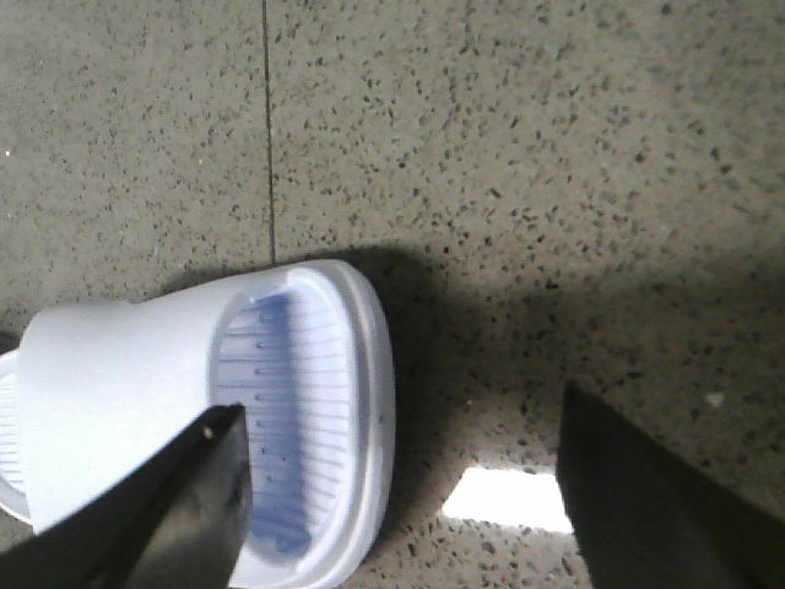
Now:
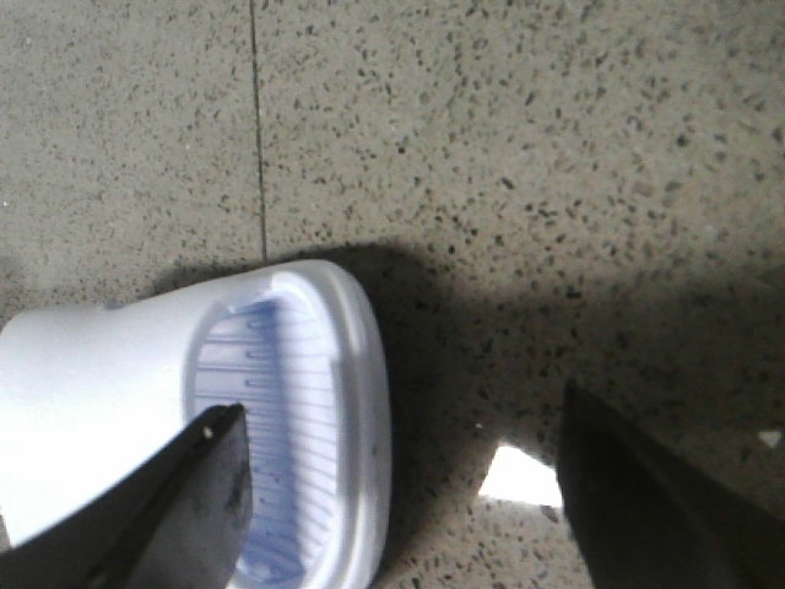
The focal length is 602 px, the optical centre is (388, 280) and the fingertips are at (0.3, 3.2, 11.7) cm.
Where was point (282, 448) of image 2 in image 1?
[290, 429]
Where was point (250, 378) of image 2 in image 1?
[261, 367]
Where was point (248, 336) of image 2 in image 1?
[260, 329]
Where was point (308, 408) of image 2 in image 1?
[317, 390]
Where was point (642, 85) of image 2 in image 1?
[607, 112]
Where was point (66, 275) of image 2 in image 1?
[72, 281]
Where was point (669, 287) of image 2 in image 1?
[631, 277]
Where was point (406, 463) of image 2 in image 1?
[404, 439]
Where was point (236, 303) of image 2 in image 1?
[256, 296]
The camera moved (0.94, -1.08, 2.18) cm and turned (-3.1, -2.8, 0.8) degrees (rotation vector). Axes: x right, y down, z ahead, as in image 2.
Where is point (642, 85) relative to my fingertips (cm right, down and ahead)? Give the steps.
Same point in image 1: (607, 112)
Lens distortion: small
Corrected for the turn = (607, 112) rotated by (3.1, 2.8, -0.8) degrees = (642, 69)
Disparity in y = 69 − 85 = -16 px
Pixels from centre = 69 − 280 = -211 px
Depth = (focal length × move down − pixels from centre × move ahead) ÷ disparity = (602 × (-1.08) − (-211) × 2.18) ÷ (-16) = (-650.16 − (-459.98)) ÷ (-16) = -190.18 ÷ (-16) = 11.9 cm
Right of the camera = (x − centre x) × depth ÷ focal length = (642 − 388) × 11.9 ÷ 602 = 5.0 cm
Down from the camera = (y − centre y) × depth ÷ focal length = (85 − 280) × 11.9 ÷ 602 = -3.9 cm
Offset = (right, down, depth) − fingertips = (5.0, -3.9, 11.9) − (0.3, 3.2, 11.7) = (4.7, -7.1, 0.2) cm
Would the fingertips close on that exact spot? no
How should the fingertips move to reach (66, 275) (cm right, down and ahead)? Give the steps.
Same point in image 1: (72, 281)
Lens distortion: small
Corrected for the turn = (72, 281) rotated by (3.1, 2.8, -0.8) degrees = (108, 253)
Disparity in x = 108 − 66 = 42 px
Pixels from centre = 108 − 388 = -280 px
Depth = (focal length × move right − pixels from centre × move ahead) ÷ disparity = (602 × 0.94 − (-280) × 2.18) ÷ 42 = (565.88 − (-610.4)) ÷ 42 = 1176.28 ÷ 42 = 28.0 cm
Right of the camera = (x − centre x) × depth ÷ focal length = (66 − 388) × 28.0 ÷ 602 = -15.0 cm
Down from the camera = (y − centre y) × depth ÷ focal length = (275 − 280) × 28.0 ÷ 602 = -0.2 cm
Offset = (right, down, depth) − fingertips = (-15.0, -0.2, 28.0) − (0.3, 3.2, 11.7) = (-15.3, -3.4, 16.3) cm
Would the fingertips close on that exact spot? no
